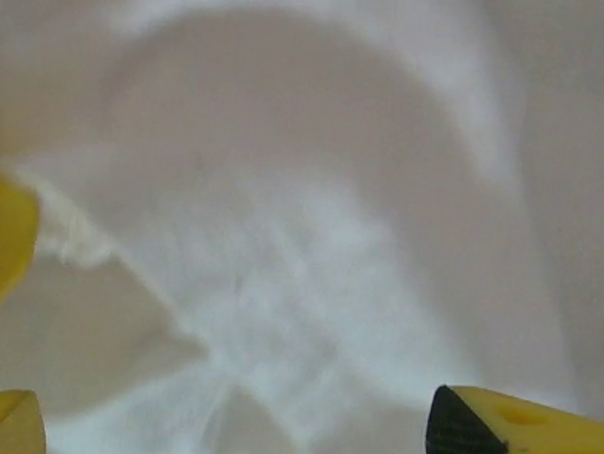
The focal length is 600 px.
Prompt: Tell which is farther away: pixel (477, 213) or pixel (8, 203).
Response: pixel (477, 213)

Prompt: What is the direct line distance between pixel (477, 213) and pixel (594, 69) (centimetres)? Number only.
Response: 5.8

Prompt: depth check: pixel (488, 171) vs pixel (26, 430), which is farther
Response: pixel (488, 171)

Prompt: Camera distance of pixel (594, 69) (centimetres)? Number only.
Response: 19.2

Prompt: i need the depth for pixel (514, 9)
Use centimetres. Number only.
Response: 19.3

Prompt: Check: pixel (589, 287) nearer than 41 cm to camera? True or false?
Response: True

